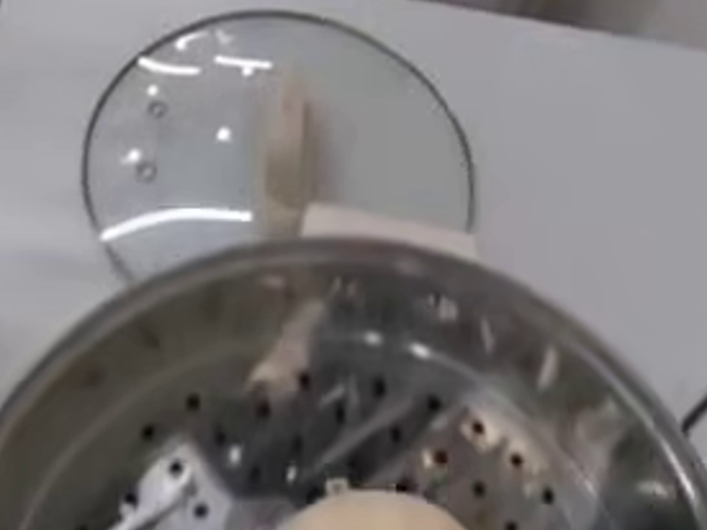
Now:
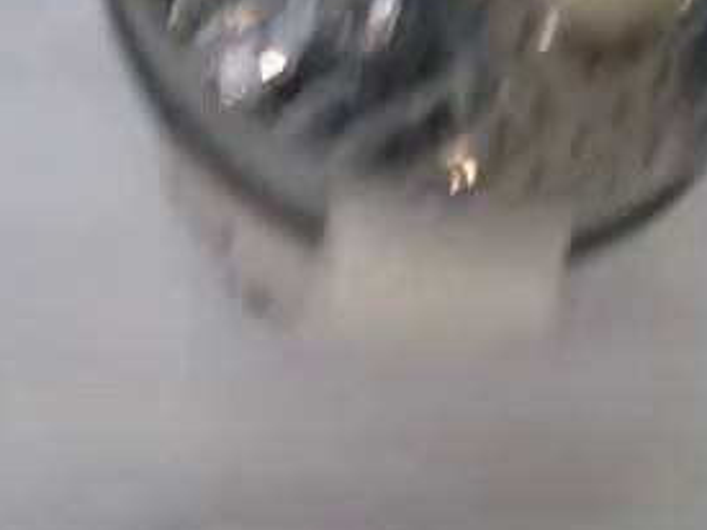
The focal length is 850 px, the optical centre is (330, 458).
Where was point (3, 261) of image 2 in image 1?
out of view
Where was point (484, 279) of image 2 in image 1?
out of view
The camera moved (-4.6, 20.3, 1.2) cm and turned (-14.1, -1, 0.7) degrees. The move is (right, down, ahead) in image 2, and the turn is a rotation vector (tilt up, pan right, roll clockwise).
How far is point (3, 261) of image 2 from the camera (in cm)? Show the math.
Same point in image 1: out of view, so can't triangulate
Depth ≈ 47.9 cm
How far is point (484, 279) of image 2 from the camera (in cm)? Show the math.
Same point in image 1: out of view, so can't triangulate
Depth ≈ 30.4 cm
